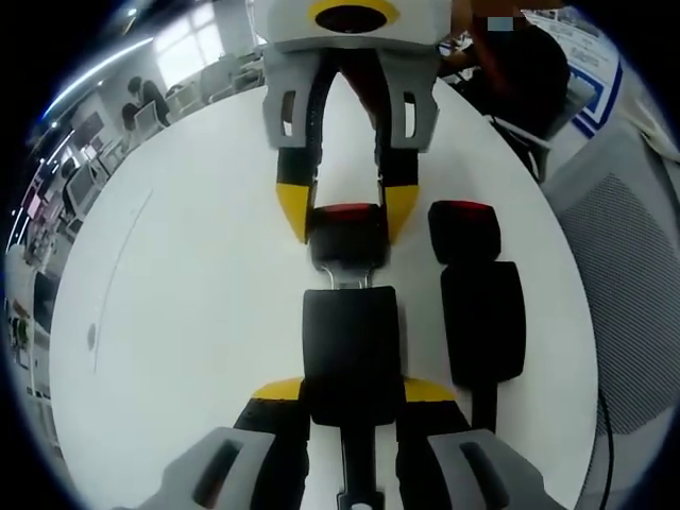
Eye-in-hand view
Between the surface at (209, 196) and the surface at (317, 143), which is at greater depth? The surface at (209, 196)
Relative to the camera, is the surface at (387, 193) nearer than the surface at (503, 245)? Yes
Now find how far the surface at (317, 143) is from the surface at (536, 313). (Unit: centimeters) 20.1cm
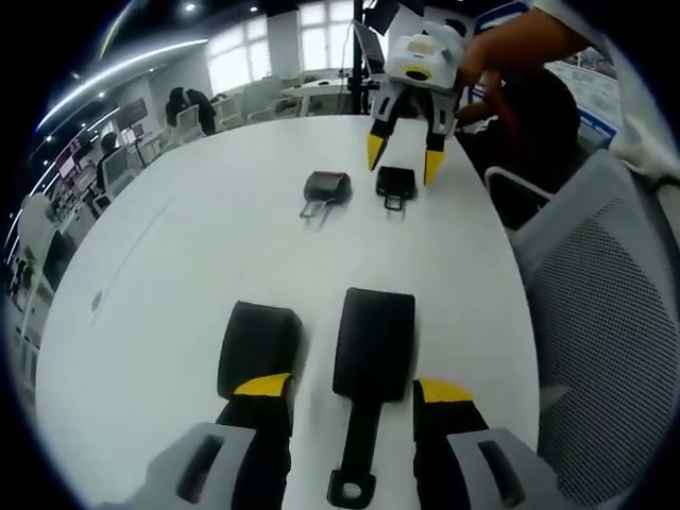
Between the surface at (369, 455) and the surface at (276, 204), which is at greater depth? The surface at (276, 204)
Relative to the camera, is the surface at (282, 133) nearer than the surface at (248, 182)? No
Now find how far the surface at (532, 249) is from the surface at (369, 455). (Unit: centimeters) 25.8cm
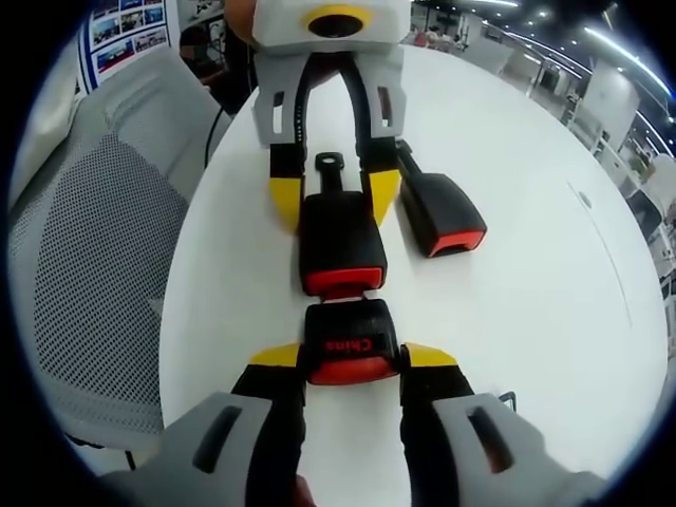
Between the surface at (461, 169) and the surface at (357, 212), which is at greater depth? The surface at (461, 169)
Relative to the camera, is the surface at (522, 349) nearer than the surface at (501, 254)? Yes
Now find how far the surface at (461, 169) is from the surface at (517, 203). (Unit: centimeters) 8.2cm
